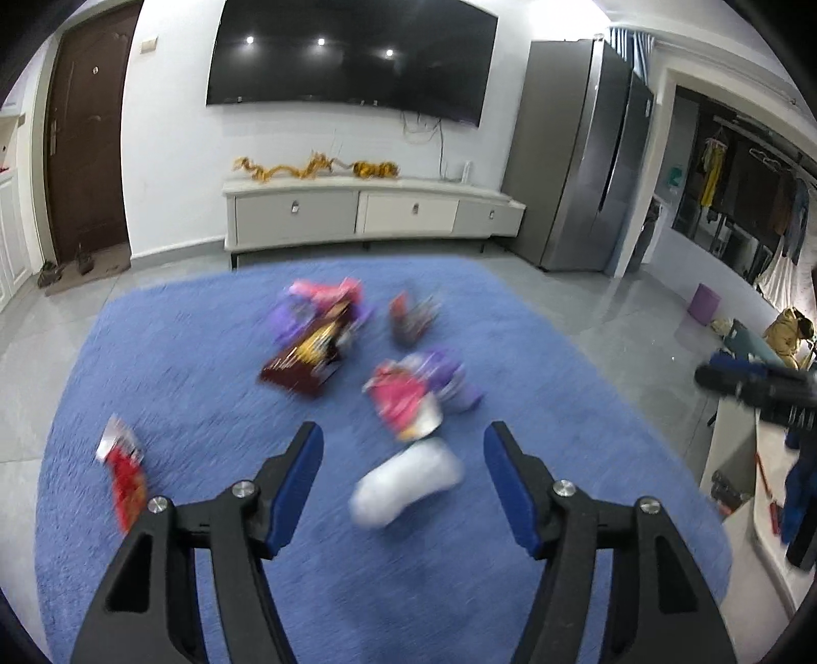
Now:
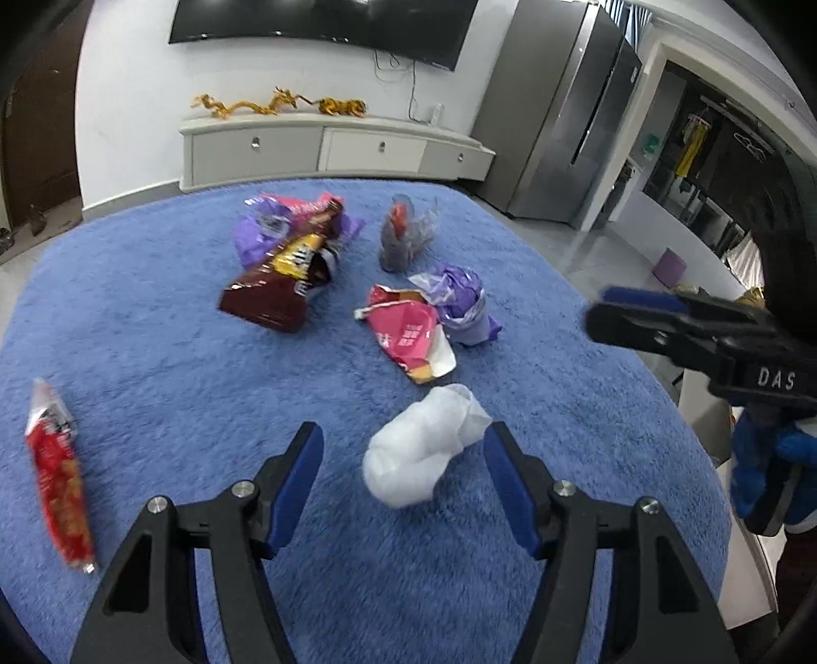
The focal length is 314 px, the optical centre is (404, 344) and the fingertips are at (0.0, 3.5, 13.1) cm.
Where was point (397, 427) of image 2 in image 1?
[378, 474]
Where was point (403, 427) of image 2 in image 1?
[382, 474]
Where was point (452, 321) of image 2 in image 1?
[435, 393]
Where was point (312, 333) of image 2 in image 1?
[329, 401]
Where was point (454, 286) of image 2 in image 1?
[435, 366]
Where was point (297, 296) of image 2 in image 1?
[315, 376]
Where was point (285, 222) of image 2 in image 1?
[311, 309]
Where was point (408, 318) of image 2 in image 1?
[400, 394]
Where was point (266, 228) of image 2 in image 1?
[296, 315]
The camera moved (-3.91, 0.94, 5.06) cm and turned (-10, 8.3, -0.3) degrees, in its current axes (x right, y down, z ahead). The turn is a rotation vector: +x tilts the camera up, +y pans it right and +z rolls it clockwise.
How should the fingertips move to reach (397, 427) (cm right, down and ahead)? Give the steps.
In image 1: (378, 474)
Lens distortion: small
Without the rotation = (378, 474) rotated by (10, -8.3, 0.3) degrees = (333, 415)
Parallax in x = 333 - 397 = -64 px
Pixels from centre = 333 - 404 = -71 px
Depth = (focal length * move right - pixels from centre * move ahead) / parallax = (314 * (-3.91) - (-71) * 5.06) / (-64) = (-1227.74 - (-359.26)) / (-64) = -868.48 / (-64) = 13.6 cm
Right of the camera = (x - centre x) * depth / focal length = (397 - 404) * 13.6 / 314 = -0.3 cm
Down from the camera = (y - centre y) * depth / focal length = (427 - 344) * 13.6 / 314 = 3.6 cm
Offset = (right, down, depth) - fingertips = (-0.3, 3.6, 13.6) - (0.0, 3.5, 13.1) = (-0.3, 0.1, 0.5) cm
Would the fingertips close on that exact spot? yes
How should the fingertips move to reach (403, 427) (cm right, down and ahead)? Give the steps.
In image 1: (382, 474)
Lens distortion: small
Without the rotation = (382, 474) rotated by (10, -8.3, 0.3) degrees = (337, 415)
Parallax in x = 337 - 403 = -66 px
Pixels from centre = 337 - 404 = -67 px
Depth = (focal length * move right - pixels from centre * move ahead) / parallax = (314 * (-3.91) - (-67) * 5.06) / (-66) = (-1227.74 - (-339.02)) / (-66) = -888.72 / (-66) = 13.5 cm
Right of the camera = (x - centre x) * depth / focal length = (403 - 404) * 13.5 / 314 = 0.0 cm
Down from the camera = (y - centre y) * depth / focal length = (427 - 344) * 13.5 / 314 = 3.6 cm
Offset = (right, down, depth) - fingertips = (0.0, 3.6, 13.5) - (0.0, 3.5, 13.1) = (0.0, 0.1, 0.4) cm
Would the fingertips close on that exact spot? yes
